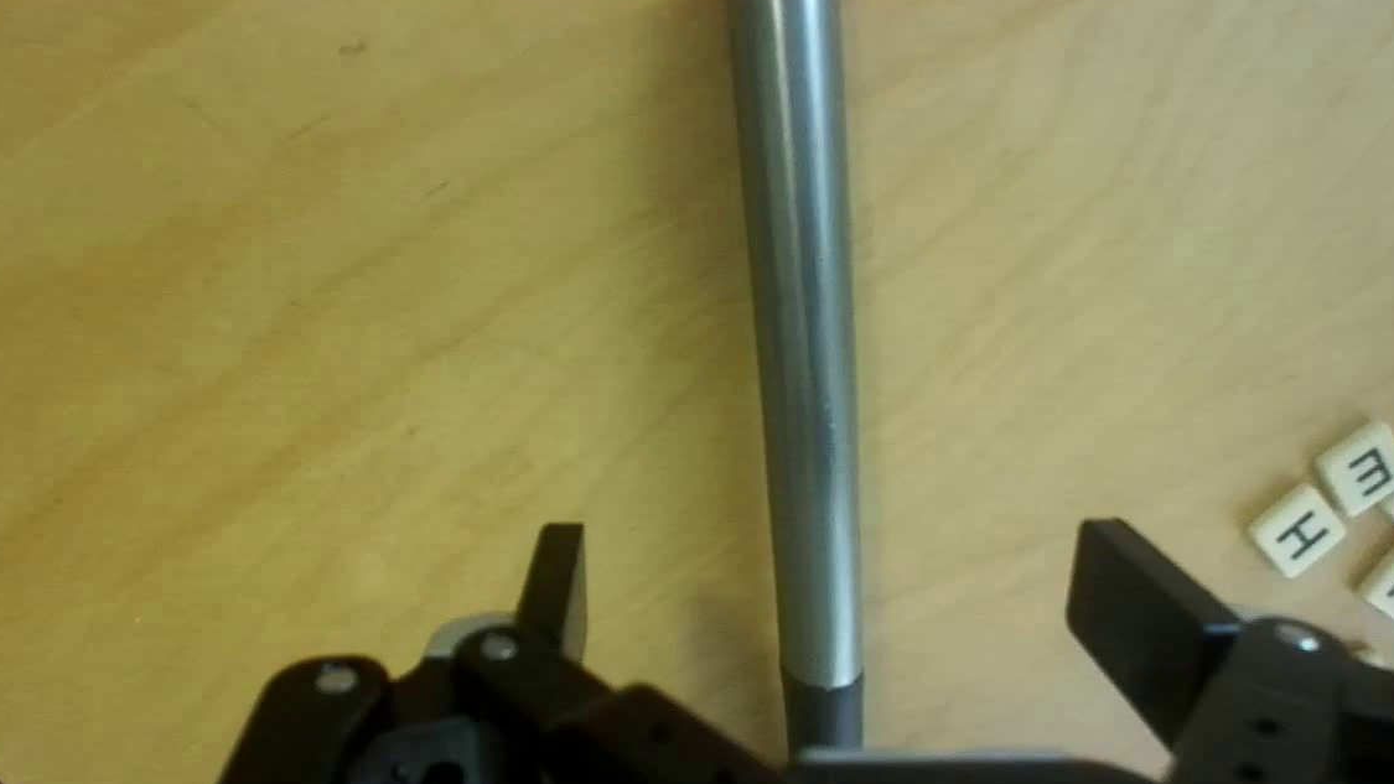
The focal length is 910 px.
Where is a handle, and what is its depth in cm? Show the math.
Position in the image: (810, 359)
Edges: (760, 372), (854, 368)
Size in the image = √((854 - 760)² + (372 - 368)²) = 94 px
Actual size ≈ 1.9 cm
Depth = focal length · actual size / size in the image = 910 · 1.9 / 94 = 18.4 cm
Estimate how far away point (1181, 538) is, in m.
0.235
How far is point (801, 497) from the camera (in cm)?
19.1
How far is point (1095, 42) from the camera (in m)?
0.195
